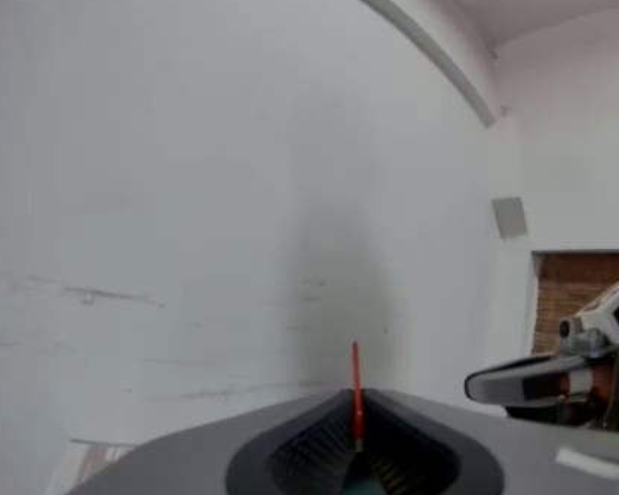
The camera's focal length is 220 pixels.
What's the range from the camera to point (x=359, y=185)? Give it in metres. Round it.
0.51 metres
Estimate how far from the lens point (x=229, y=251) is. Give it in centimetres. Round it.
37 centimetres
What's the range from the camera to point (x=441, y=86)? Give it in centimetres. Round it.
75 centimetres
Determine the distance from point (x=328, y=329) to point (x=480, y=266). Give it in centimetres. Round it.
75 centimetres
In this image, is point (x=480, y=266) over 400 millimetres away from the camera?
yes
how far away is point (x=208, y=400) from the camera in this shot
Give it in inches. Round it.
12 inches
